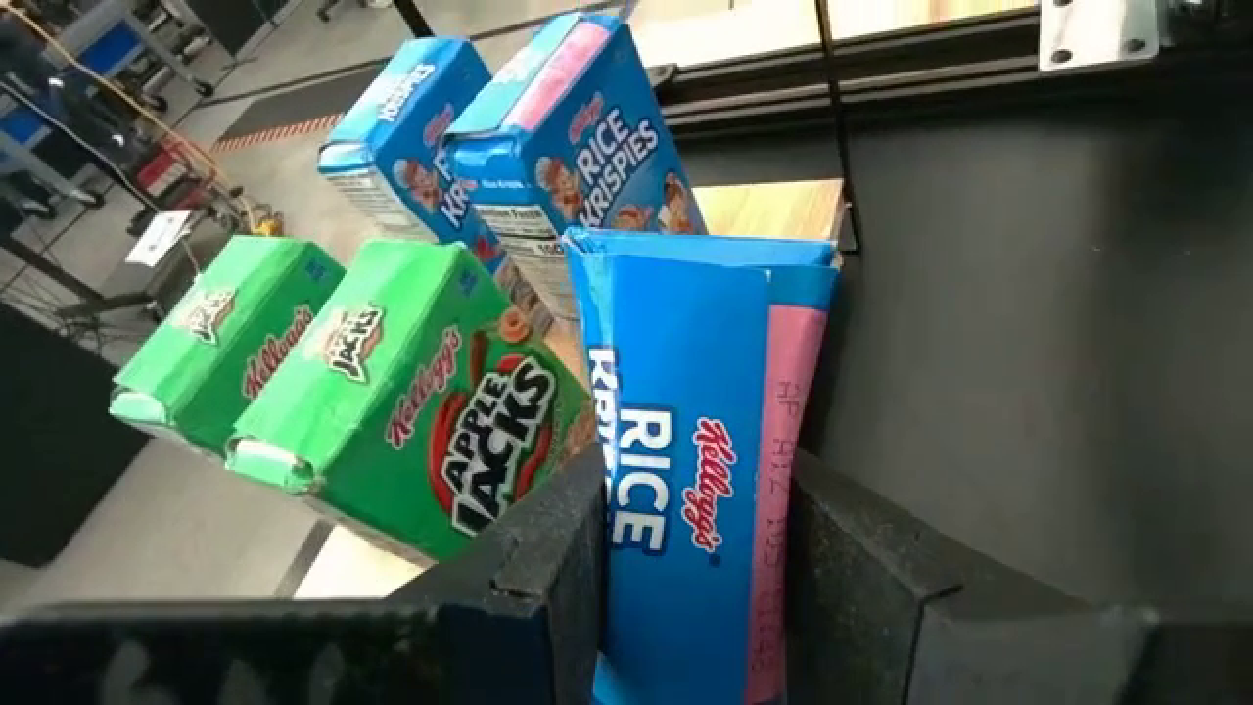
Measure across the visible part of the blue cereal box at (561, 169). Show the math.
True span ~ 8.0 cm
Edges: (484, 220), (658, 106)
Span in the image = sqrt((658 - 484)**2 + (220 - 106)**2) = 208 px
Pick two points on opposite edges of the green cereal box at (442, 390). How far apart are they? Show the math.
True span ~ 7.5 cm
Edges: (348, 524), (508, 299)
Span in the image = sqrt((508 - 348)**2 + (524 - 299)**2) = 276 px
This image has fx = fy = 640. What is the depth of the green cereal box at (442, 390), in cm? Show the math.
Distance from the camera = focal length * true span / span in the image = 640 * 7.5 / 276 = 17.4 cm
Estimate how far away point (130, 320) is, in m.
2.673
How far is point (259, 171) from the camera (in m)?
3.276
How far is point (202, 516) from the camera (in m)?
1.719
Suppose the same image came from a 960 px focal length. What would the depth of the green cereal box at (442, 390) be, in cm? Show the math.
Distance from the camera = focal length * true span / span in the image = 960 * 7.5 / 276 = 26.1 cm
